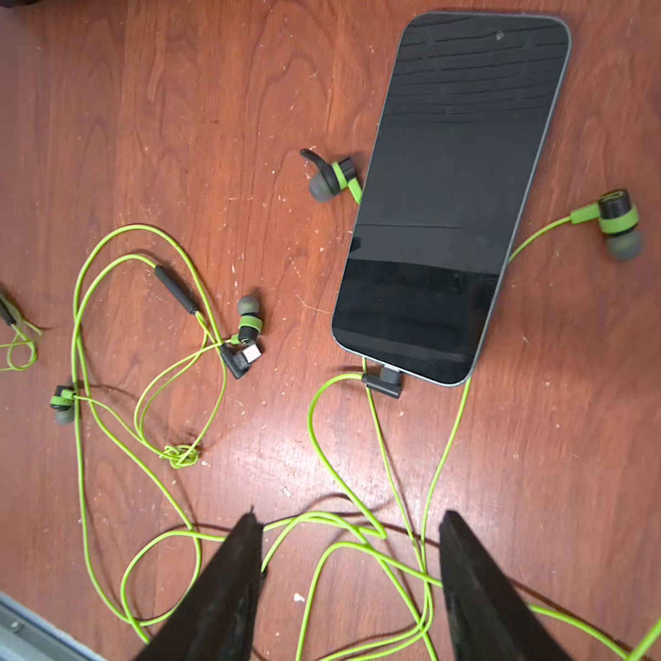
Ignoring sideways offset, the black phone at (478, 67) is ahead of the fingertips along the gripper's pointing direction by 12 cm.
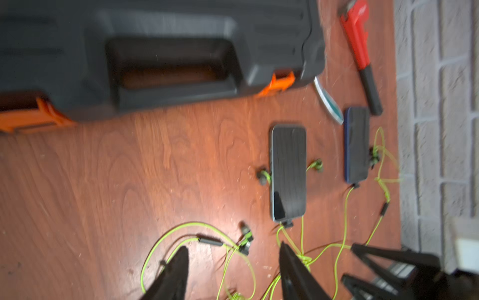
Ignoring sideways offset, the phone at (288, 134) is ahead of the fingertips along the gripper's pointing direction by 20 cm.
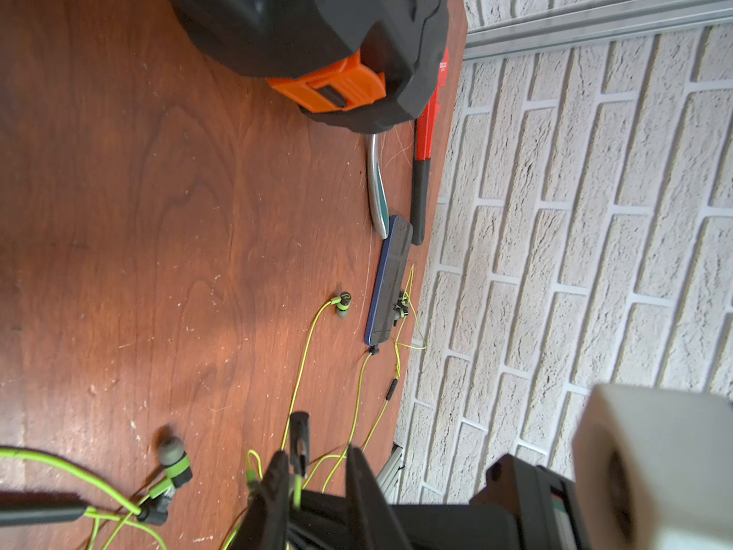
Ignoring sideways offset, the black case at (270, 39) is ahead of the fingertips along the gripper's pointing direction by 7 cm.
